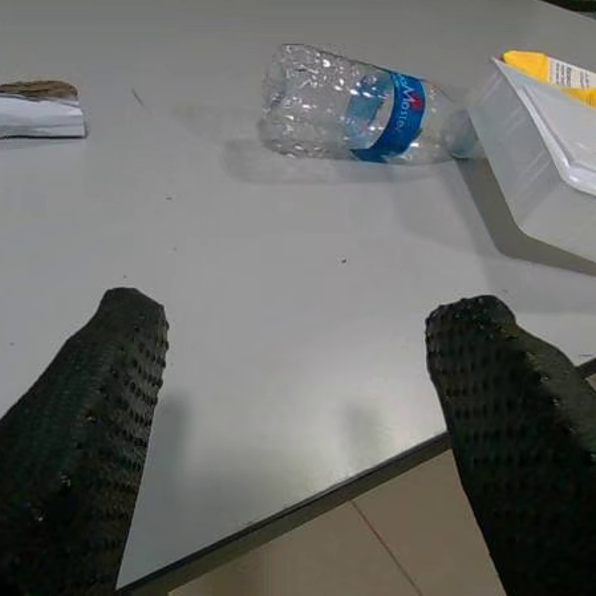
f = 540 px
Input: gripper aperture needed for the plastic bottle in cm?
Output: 5.3 cm
